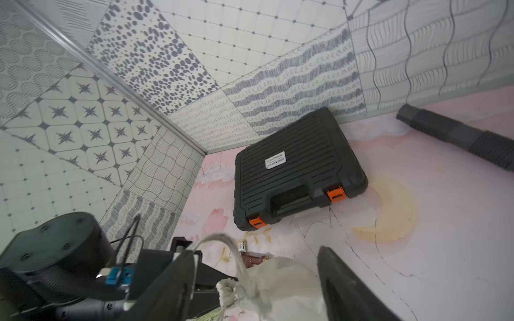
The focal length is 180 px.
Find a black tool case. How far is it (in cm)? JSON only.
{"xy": [320, 175], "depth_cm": 44.9}
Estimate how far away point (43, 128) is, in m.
0.565
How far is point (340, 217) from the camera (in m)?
0.446
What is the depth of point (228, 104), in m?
0.699
